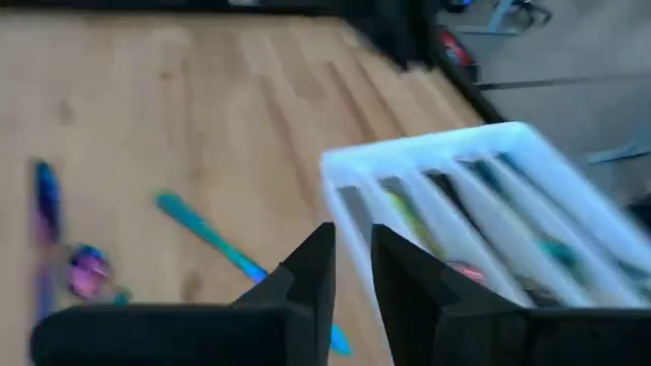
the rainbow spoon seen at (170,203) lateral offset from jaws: 16 centimeters left
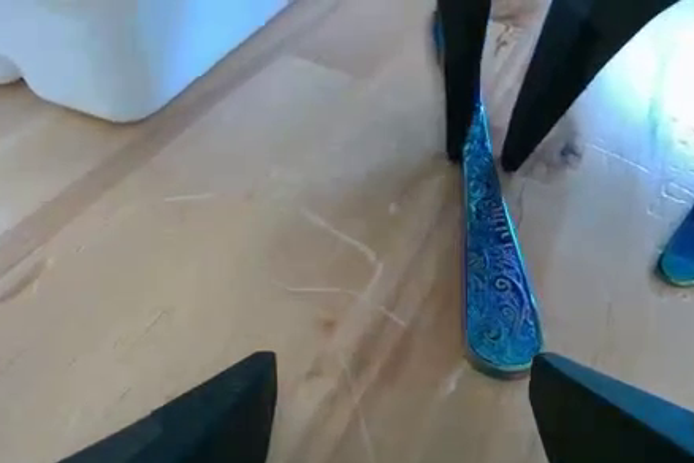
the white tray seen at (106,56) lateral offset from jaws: 8 centimeters left
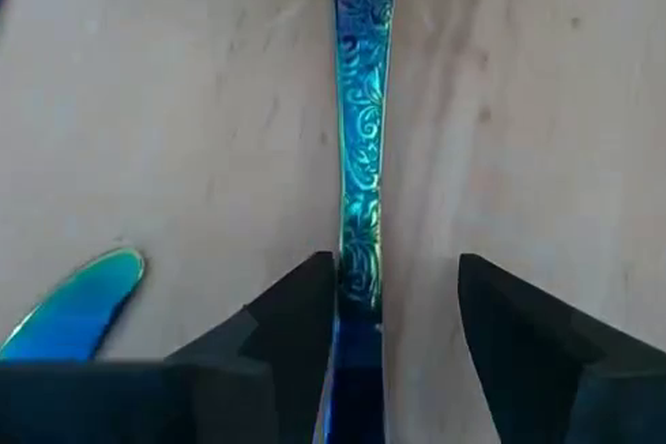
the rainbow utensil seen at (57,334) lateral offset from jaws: 8 centimeters left
